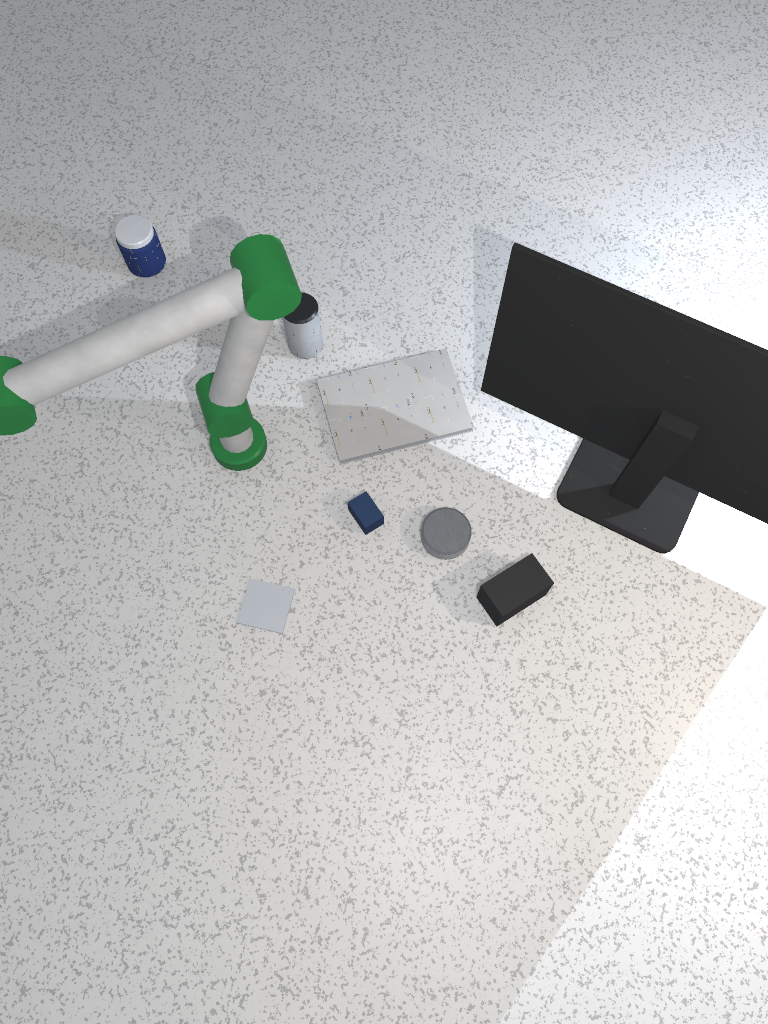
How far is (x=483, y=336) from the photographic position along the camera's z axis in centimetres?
155.3

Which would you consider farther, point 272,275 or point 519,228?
point 519,228

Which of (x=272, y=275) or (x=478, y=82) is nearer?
(x=272, y=275)

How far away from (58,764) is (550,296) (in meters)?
1.015

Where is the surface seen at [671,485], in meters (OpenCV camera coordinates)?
(0.503, -0.046, 1.432)

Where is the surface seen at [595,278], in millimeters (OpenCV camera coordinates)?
(266, -293, 1027)

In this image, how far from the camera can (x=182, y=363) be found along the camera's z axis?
153.3cm

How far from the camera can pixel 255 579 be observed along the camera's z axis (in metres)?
1.377

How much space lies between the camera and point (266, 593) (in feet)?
4.490

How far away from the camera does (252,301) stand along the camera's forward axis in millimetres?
1045

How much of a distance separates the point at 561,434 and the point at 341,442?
0.398 metres

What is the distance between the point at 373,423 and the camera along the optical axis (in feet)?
4.819

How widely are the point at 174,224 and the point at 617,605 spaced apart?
1133mm

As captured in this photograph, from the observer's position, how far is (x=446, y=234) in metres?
1.640

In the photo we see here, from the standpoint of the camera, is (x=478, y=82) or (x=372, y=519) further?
(x=478, y=82)

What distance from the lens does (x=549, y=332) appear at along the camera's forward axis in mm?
1160

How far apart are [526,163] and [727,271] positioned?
466 millimetres
